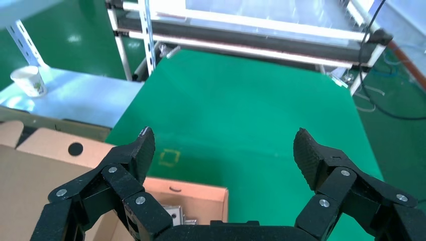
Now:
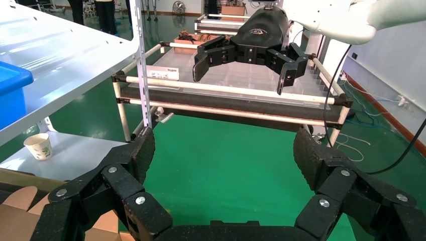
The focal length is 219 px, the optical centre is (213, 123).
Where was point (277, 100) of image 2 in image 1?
[299, 35]
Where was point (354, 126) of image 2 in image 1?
[370, 74]
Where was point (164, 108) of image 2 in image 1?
[168, 44]
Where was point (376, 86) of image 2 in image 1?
[402, 30]
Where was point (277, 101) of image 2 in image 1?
[299, 37]
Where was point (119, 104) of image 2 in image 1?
[117, 38]
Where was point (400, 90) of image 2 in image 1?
out of view
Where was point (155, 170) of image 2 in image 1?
[162, 109]
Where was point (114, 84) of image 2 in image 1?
[109, 12]
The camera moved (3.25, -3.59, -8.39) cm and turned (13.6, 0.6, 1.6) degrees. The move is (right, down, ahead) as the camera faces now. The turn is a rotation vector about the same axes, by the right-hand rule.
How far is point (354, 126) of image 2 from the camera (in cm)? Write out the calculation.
In image 1: (370, 74)
Lens distortion: small
With the camera's turn undone = (370, 74) rotated by (-13.6, -0.6, -1.6) degrees = (362, 123)
Shift in x = 362 − 354 = 8 px, too small to triangulate
Estimated depth ≈ 239.6 cm
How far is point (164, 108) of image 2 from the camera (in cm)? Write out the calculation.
In image 1: (168, 44)
Lens distortion: small
With the camera's turn undone = (168, 44) rotated by (-13.6, -0.6, -1.6) degrees = (167, 100)
Shift in y = 100 − 108 = -8 px, too small to triangulate
Estimated depth ≈ 114.8 cm
